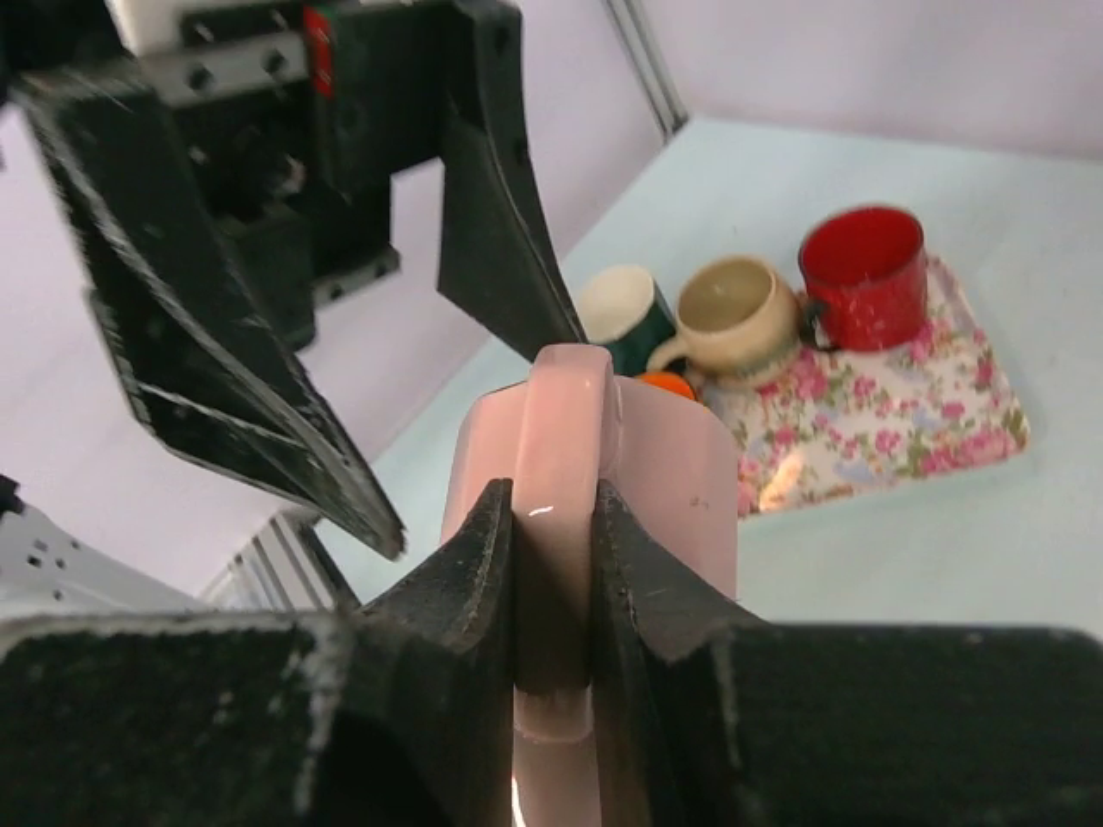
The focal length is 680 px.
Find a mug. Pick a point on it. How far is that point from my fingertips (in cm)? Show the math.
Where the fingertips would meet: at (553, 494), depth ≈ 14.9 cm
Mug: at (736, 293), depth ≈ 56.6 cm
Ahead = object depth - fingertip depth = 56.6 - 14.9 = 41.7 cm
Right of the fingertips ≈ 15.0 cm
Down from the fingertips ≈ -12.1 cm
Distance = √(ahead² + right² + down²) = √(41.7² + 15.0² + (-12.1)²) = 45.9 cm
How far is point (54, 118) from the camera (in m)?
0.125
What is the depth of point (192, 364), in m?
0.177
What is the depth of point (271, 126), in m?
0.189
